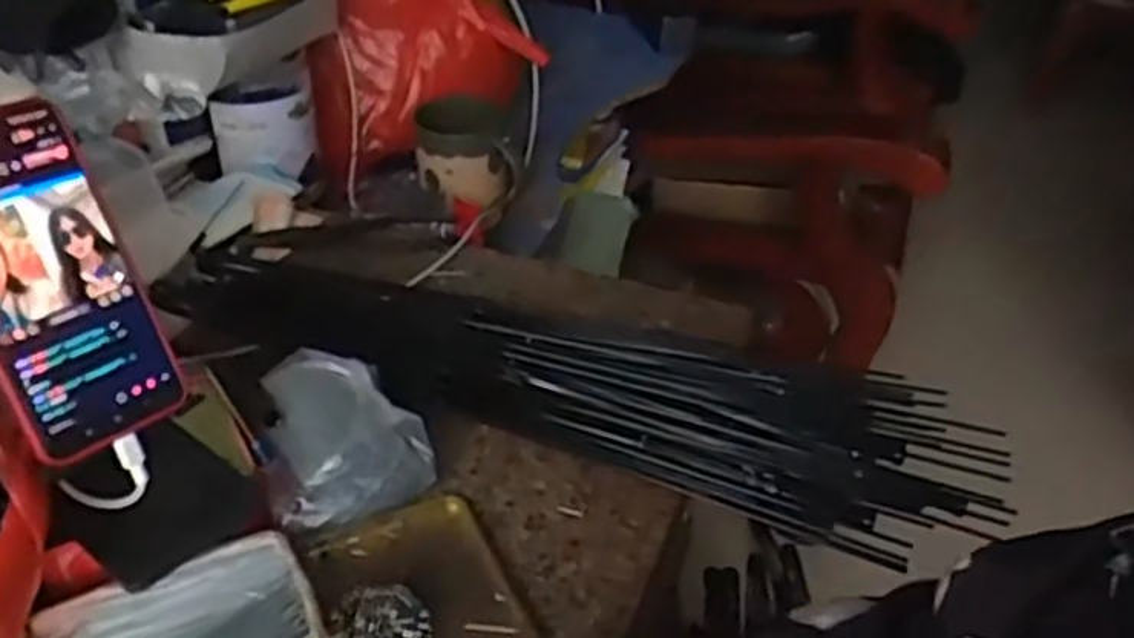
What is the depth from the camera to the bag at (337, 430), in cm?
59.4
